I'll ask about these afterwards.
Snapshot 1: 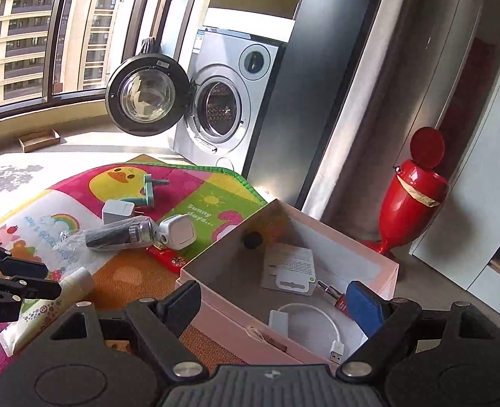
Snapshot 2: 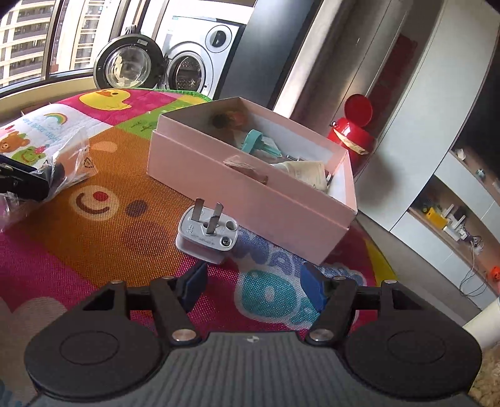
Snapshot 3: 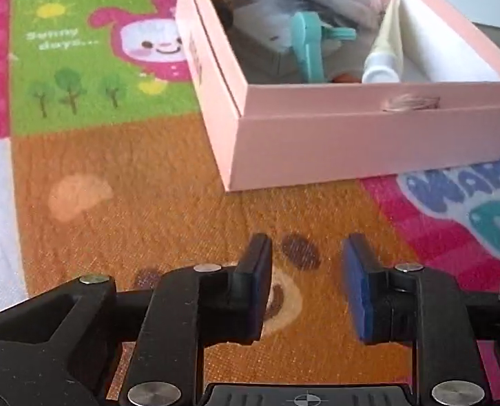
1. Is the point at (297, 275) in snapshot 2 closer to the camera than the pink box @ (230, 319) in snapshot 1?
Yep
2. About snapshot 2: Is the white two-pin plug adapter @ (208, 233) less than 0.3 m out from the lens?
Yep
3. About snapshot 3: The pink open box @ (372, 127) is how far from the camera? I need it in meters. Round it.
0.27
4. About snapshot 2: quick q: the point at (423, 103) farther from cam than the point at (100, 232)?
Yep
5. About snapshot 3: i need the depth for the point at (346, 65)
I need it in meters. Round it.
0.37
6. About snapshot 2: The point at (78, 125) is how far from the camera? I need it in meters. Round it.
0.25
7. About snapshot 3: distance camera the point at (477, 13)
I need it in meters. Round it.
1.80
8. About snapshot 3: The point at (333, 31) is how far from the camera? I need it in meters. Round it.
0.34
